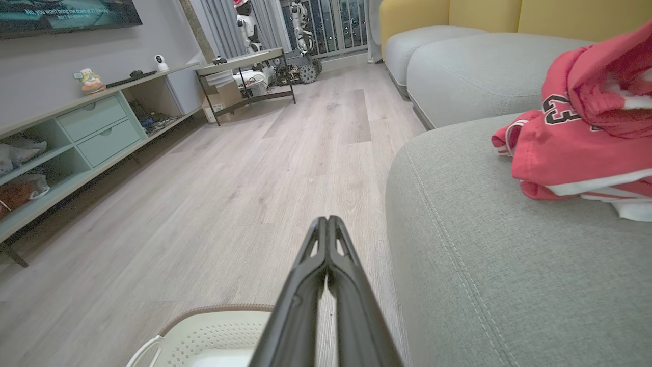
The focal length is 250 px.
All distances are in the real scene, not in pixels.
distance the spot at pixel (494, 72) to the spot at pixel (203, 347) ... 1019 millimetres.
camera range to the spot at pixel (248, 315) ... 466 millimetres.
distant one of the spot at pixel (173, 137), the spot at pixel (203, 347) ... The spot at pixel (173, 137).
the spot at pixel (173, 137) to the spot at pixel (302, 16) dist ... 1930 millimetres.
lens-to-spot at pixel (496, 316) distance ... 204 millimetres.
